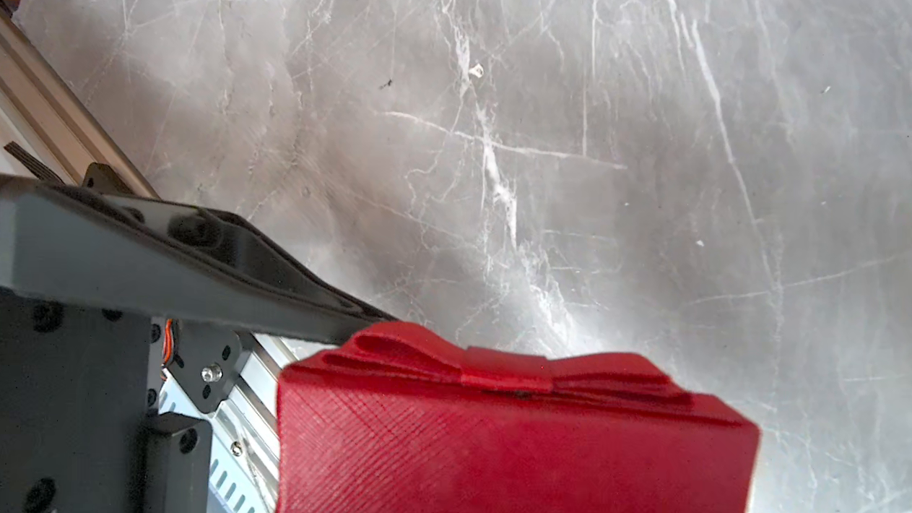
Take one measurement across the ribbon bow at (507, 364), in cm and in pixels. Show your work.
Real size ~ 6.3 cm
Endpoints: (346, 343), (684, 389)
Apparent size = sqrt((684 - 346)**2 + (389 - 343)**2) = 341 px
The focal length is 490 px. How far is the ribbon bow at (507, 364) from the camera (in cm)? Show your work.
Depth = focal length * real size / apparent size = 490 * 6.3 / 341 = 9.1 cm
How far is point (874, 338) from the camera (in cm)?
19.2
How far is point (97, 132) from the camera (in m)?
0.38
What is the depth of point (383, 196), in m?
0.28
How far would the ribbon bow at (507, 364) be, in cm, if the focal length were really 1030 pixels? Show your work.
Depth = focal length * real size / apparent size = 1030 * 6.3 / 341 = 19.0 cm
